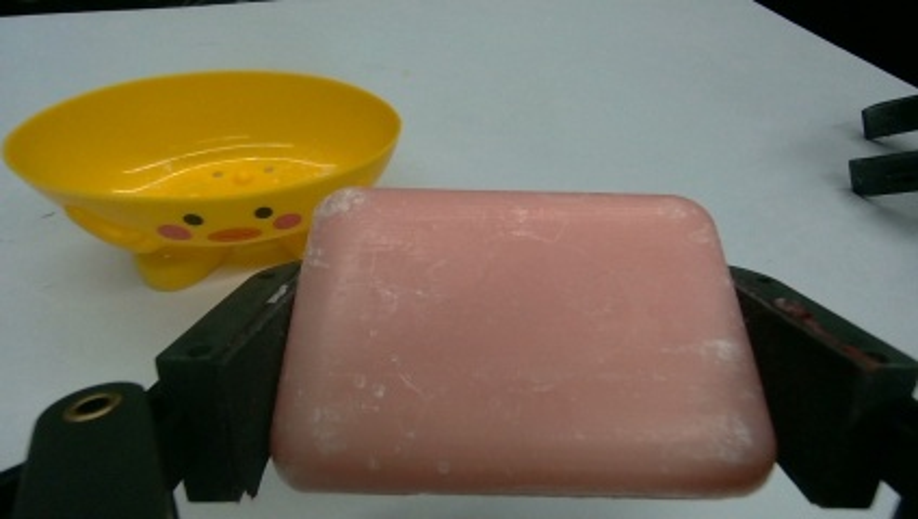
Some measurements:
the pink soap bar est. width = 5.0 centimeters.
spatial distance the yellow bowl at (189, 163) to the pink soap bar at (520, 362) = 18.2 centimeters.
the yellow bowl actual length = 11.3 centimeters.
